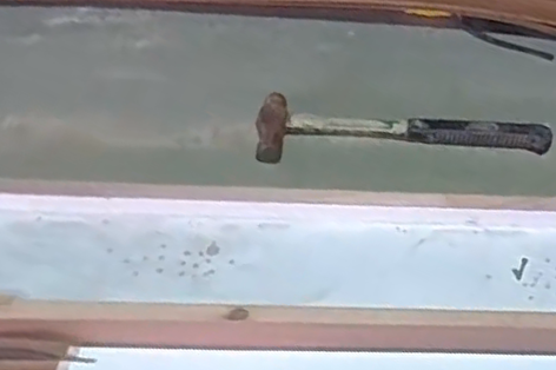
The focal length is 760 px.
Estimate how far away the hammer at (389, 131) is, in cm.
82.2
